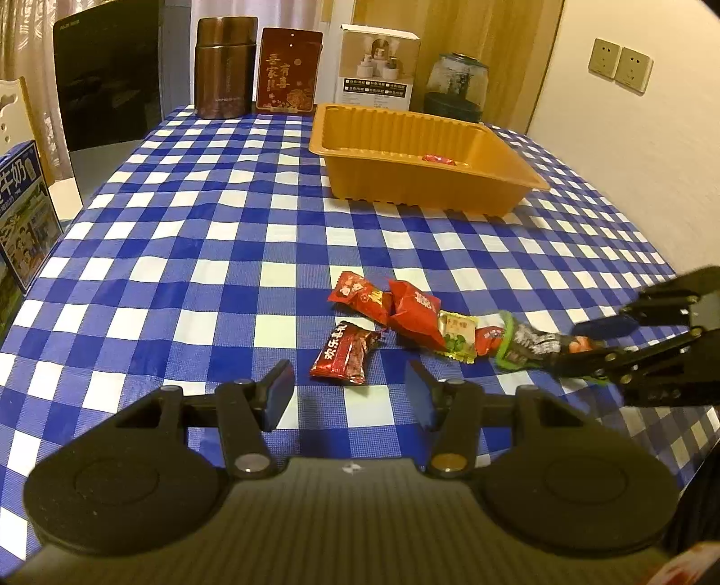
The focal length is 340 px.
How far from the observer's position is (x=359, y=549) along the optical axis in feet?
0.128

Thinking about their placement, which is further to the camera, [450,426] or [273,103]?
[273,103]

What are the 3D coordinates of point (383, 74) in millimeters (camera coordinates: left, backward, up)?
(-55, -500, 364)

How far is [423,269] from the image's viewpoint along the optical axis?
29.6cm

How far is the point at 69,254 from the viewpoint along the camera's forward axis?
23.6 cm

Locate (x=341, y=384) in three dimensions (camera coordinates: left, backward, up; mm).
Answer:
(6, -199, -62)

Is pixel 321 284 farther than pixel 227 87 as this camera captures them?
No

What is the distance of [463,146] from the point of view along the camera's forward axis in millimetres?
485

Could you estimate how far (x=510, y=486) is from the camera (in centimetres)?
4.9

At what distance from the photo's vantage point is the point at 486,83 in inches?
21.76

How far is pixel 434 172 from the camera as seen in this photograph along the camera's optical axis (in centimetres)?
32.8

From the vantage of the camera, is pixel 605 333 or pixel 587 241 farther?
pixel 587 241

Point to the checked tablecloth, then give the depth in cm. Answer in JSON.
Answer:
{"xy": [203, 252], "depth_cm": 26.6}

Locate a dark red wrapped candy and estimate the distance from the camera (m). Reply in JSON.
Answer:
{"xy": [344, 358], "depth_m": 0.201}

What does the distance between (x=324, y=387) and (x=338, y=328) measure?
0.136 ft

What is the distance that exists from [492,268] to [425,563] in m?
0.306

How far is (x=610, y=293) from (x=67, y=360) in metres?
0.524

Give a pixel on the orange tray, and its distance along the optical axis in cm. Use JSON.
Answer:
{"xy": [432, 180], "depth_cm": 33.8}

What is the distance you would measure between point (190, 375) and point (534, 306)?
0.285 meters

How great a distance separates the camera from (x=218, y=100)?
19.64 inches
